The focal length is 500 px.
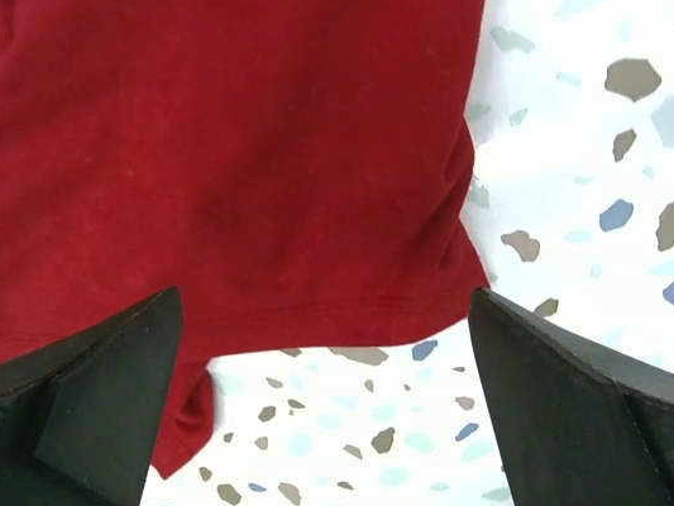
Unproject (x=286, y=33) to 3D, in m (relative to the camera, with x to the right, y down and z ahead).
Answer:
(-0.018, -0.078, 0.174)

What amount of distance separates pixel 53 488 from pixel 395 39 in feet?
0.560

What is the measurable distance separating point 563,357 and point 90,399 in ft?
0.291

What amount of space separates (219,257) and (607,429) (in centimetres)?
16.8

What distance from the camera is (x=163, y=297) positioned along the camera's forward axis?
13.5cm

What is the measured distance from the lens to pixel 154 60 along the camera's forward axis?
0.573ft

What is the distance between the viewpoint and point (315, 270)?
227 mm

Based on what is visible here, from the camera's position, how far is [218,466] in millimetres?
308

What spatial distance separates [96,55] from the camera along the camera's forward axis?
0.174 meters

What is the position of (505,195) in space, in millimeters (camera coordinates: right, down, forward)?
(74, -25, 220)

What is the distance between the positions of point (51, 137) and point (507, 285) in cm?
20.9

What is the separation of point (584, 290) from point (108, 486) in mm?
212

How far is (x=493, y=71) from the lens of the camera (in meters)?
0.200

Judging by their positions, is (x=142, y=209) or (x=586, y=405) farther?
(x=142, y=209)

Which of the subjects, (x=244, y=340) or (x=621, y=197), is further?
(x=244, y=340)

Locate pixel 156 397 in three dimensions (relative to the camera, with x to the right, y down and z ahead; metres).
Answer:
(-0.046, 0.037, 0.127)

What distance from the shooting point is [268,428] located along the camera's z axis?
290 mm

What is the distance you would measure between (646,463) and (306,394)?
0.222 meters

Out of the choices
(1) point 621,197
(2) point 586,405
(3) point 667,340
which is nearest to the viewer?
(2) point 586,405

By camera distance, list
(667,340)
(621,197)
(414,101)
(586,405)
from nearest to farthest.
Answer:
(586,405) < (414,101) < (621,197) < (667,340)

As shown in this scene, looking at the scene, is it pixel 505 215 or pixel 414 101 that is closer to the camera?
pixel 414 101

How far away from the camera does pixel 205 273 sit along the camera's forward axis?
21.8 centimetres

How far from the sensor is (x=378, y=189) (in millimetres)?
206
